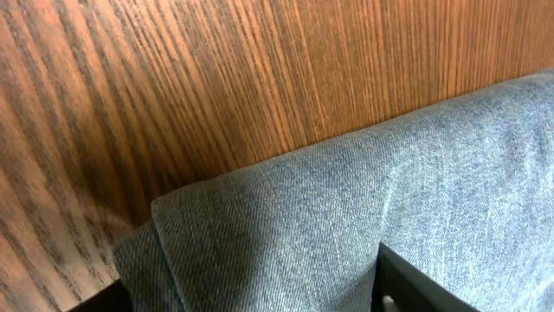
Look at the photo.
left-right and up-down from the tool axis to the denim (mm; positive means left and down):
-57, -18
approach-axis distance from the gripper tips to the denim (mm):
18
